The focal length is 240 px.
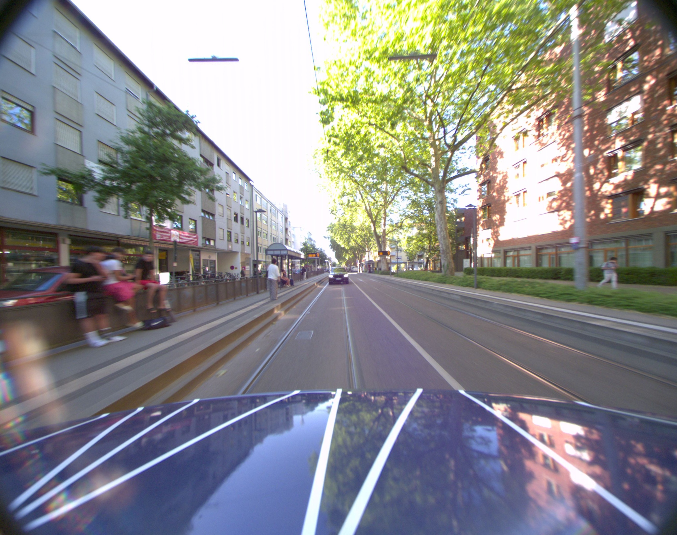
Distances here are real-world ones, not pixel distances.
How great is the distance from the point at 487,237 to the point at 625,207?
1411cm

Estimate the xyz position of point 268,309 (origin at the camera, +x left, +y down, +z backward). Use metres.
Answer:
(2.41, 1.34, -8.03)

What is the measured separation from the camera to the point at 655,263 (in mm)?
14337

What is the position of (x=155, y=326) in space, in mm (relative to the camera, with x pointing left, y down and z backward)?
(4048, 1250, -5232)

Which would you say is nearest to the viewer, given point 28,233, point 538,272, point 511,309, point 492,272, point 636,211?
point 511,309

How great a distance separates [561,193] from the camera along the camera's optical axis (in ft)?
66.9

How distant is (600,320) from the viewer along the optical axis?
575 cm

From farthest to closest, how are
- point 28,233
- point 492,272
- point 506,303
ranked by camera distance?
point 492,272, point 28,233, point 506,303

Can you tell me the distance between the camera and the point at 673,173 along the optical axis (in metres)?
13.5

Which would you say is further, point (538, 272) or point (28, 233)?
point (538, 272)

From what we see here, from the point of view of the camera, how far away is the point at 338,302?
11675 millimetres

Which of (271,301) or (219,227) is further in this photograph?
(219,227)

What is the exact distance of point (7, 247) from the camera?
32.5 feet

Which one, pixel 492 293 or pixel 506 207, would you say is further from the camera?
pixel 506 207

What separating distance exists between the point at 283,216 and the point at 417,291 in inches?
1898

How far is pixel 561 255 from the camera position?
2100 centimetres

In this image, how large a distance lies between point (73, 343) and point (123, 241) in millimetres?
12552

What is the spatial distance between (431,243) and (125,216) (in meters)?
48.3

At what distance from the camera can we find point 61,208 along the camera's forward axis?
11.7 meters

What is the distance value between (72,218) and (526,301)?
21.4 meters

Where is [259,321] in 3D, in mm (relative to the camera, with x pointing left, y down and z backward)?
(2118, 1370, -6296)

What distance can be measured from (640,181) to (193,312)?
25.7m

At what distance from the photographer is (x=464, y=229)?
50604mm
